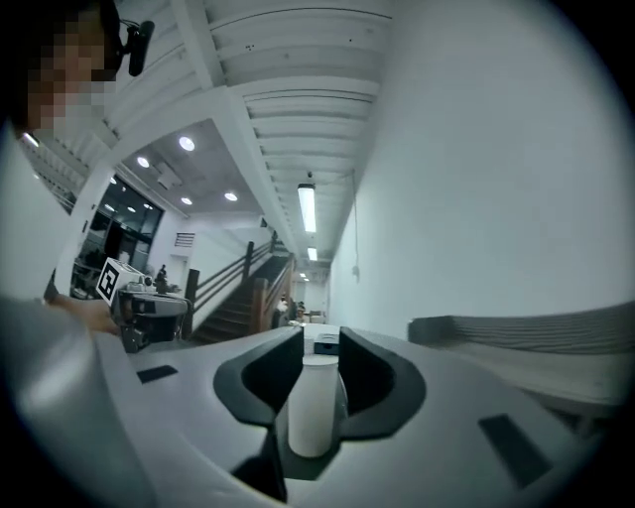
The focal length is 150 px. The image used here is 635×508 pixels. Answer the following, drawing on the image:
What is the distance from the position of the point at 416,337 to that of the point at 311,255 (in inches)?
158.94

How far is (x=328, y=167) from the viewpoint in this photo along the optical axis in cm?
168.3

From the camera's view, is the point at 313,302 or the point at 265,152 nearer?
the point at 265,152

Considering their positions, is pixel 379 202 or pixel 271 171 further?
pixel 271 171

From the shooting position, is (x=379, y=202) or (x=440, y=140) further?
(x=379, y=202)

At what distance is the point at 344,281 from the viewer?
199.3cm

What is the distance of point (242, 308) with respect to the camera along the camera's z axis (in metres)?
3.06

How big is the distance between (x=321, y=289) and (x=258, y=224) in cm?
448.4

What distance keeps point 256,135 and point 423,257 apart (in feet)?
5.98

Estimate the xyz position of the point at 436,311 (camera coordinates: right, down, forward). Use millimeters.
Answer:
(346, 172, 365)

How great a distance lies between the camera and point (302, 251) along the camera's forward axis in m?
5.07

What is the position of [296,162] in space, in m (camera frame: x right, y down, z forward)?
(-0.291, -1.107, 1.638)

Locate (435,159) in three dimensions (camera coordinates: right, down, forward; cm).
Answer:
(36.7, -30.2, 36.2)

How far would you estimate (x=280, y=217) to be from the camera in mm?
2598

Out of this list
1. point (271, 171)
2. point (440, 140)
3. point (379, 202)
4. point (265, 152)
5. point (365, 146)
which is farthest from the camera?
point (271, 171)

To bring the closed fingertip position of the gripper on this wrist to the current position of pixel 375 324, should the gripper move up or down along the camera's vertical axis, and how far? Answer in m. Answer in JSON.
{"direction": "down", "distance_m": 0.372}

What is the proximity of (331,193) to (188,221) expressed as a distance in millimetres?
8089

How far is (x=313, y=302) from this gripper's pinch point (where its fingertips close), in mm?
7098

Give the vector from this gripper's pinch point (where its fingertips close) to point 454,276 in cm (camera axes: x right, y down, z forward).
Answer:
(35.8, 0.6, 20.3)

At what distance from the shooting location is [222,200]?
6067mm

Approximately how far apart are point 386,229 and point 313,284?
6.51 m

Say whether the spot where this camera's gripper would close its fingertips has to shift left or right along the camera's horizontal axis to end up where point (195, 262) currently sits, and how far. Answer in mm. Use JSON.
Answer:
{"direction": "left", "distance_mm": 2356}

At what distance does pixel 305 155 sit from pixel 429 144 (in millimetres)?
1472

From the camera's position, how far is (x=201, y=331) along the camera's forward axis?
7.102 ft

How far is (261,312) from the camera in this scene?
6.701 feet

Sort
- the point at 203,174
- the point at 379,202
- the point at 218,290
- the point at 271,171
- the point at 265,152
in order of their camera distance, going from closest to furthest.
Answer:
the point at 379,202
the point at 265,152
the point at 271,171
the point at 218,290
the point at 203,174

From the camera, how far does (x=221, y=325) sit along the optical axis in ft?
7.94
